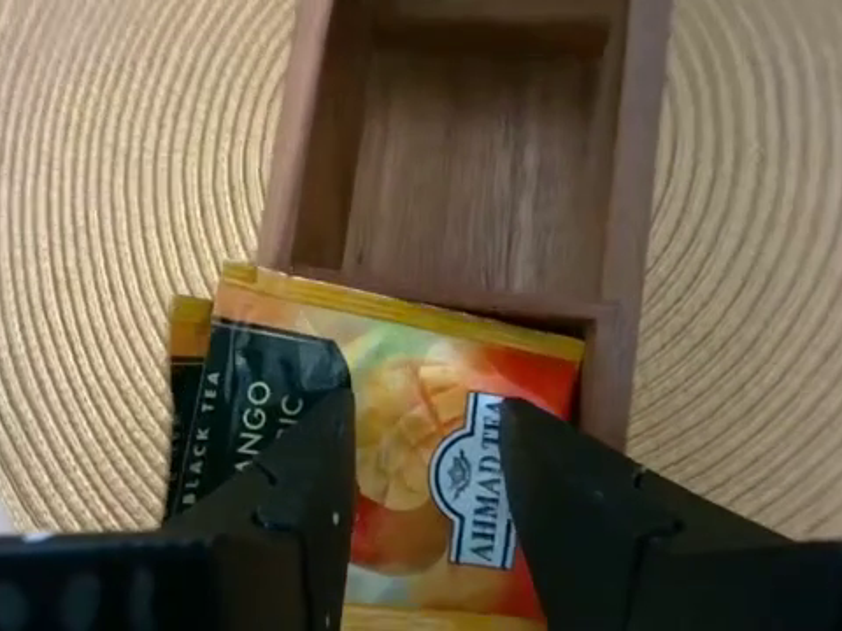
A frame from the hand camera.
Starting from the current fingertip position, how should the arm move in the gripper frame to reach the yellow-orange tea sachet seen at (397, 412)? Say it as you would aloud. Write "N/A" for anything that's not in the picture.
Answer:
Eight millimetres left / two millimetres up / one millimetre back.
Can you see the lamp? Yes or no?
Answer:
No.
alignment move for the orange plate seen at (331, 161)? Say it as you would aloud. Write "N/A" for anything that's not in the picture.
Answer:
N/A
